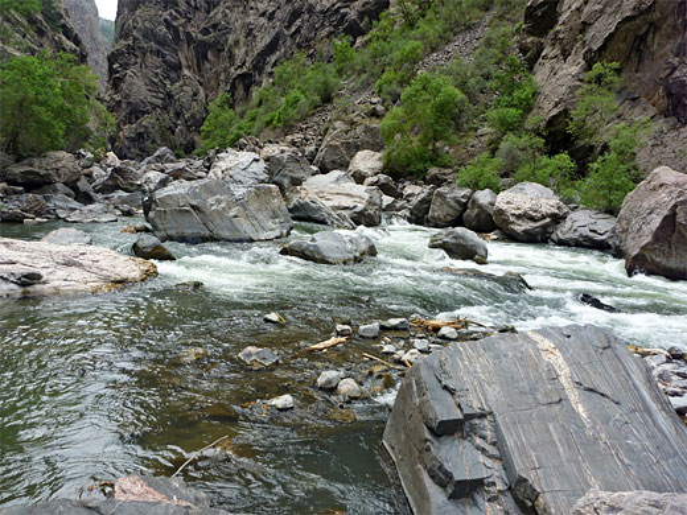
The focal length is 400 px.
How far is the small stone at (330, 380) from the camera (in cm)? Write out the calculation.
Edge pixels: (317, 377), (344, 377)
Real size: about 30.1 cm
Size in pixels = 344 - 317 = 27 px
Depth = focal length * real size / size in pixels = 400 * 30.1 / 27 = 445.9 cm
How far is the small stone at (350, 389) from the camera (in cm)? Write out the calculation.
Edge pixels: (335, 391), (361, 391)
Real size: about 29.1 cm
Size in pixels = 361 - 335 = 26 px
Depth = focal length * real size / size in pixels = 400 * 29.1 / 26 = 447.7 cm
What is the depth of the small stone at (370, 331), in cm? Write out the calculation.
Edge pixels: (357, 330), (380, 330)
Real size: about 34.6 cm
Size in pixels = 380 - 357 = 23 px
Depth = focal length * real size / size in pixels = 400 * 34.6 / 23 = 601.7 cm
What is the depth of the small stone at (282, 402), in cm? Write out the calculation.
Edge pixels: (268, 405), (294, 398)
Real size: about 28.0 cm
Size in pixels = sqrt((294 - 268)^2 + (405 - 398)^2) = 27 px
Depth = focal length * real size / size in pixels = 400 * 28.0 / 27 = 414.8 cm
